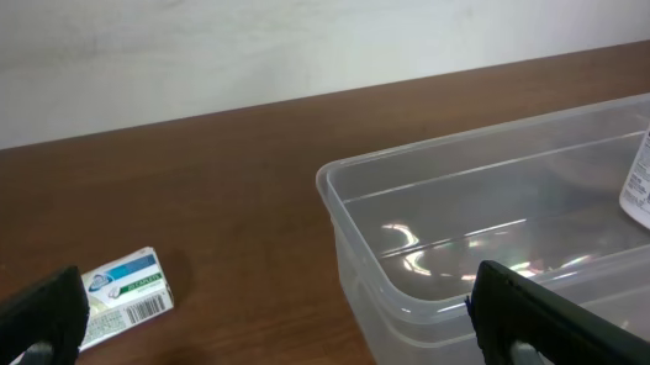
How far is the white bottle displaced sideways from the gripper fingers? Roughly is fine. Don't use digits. Right twenty-nine centimetres
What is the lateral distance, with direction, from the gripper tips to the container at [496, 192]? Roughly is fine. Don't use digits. Right seventeen centimetres
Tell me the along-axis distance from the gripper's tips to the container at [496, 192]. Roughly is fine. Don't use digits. Twenty centimetres
